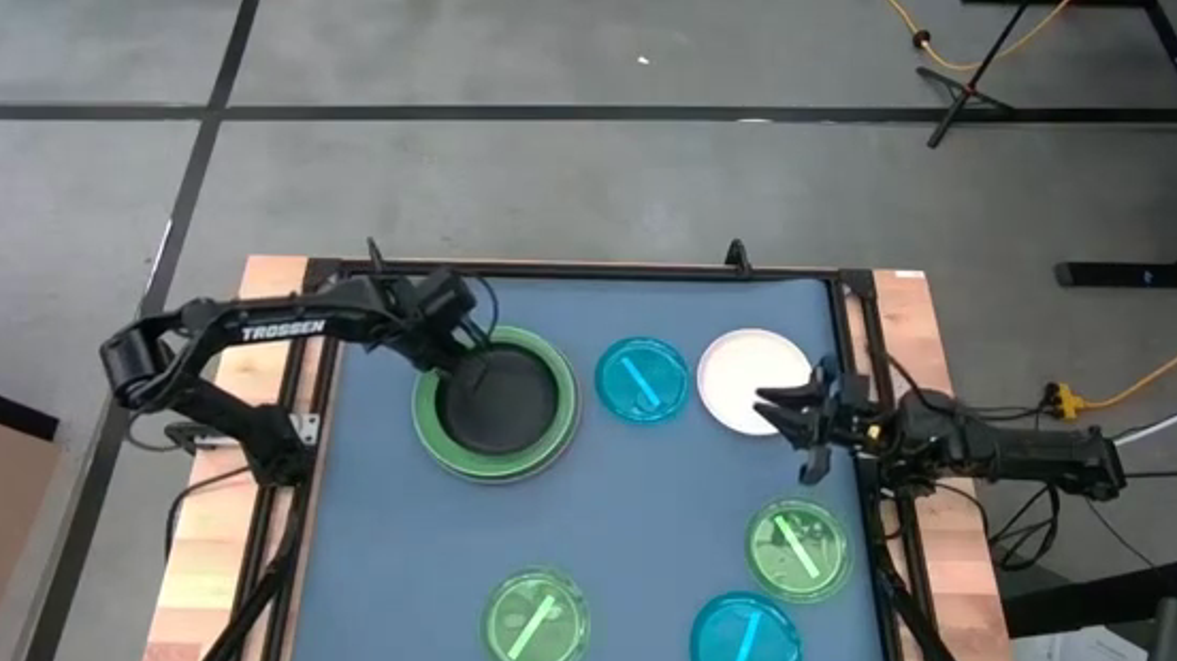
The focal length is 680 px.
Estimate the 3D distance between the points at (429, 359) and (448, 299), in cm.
12.2
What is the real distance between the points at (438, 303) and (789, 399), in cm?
47.6
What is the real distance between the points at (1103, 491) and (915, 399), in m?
0.356
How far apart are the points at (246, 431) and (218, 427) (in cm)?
4.3
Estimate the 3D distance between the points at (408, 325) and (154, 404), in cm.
28.2
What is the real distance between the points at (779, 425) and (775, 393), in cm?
4.3
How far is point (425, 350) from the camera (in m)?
0.925
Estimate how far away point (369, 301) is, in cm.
80.2
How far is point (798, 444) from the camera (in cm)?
86.8
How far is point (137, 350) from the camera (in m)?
0.689
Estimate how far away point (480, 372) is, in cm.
94.6
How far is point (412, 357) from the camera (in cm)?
92.2
